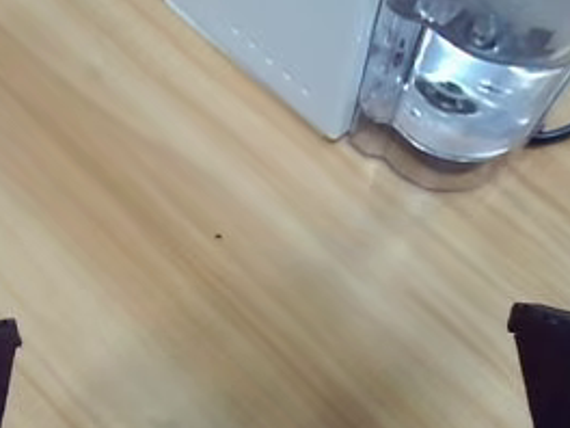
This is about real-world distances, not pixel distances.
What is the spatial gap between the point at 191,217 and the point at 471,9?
0.469ft

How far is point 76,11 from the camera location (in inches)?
14.32

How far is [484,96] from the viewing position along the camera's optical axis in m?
0.268

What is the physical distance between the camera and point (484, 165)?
30.5 cm

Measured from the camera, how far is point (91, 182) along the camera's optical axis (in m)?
0.312

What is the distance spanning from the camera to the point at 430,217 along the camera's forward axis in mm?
313

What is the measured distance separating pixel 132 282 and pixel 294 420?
96 millimetres

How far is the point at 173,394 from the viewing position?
262 mm

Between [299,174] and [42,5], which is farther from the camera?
[42,5]

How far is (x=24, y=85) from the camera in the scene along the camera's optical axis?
33.8cm

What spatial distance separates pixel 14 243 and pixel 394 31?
18.6cm

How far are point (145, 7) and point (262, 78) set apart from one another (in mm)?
81

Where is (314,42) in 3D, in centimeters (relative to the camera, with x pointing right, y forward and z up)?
(1.2, 29.1, 7.0)

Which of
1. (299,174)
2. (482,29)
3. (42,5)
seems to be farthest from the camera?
(42,5)

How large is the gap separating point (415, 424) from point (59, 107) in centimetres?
23.0

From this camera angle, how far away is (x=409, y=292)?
292 millimetres

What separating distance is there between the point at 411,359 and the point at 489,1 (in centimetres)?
13.8

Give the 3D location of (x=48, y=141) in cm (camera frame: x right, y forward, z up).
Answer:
(-11.6, 32.3, 3.5)

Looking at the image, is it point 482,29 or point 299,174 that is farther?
point 299,174

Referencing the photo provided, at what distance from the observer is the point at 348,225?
0.308 meters

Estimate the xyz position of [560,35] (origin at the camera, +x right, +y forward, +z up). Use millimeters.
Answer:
(93, 241, 58)

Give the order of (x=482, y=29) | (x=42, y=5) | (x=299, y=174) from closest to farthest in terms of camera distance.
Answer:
1. (x=482, y=29)
2. (x=299, y=174)
3. (x=42, y=5)
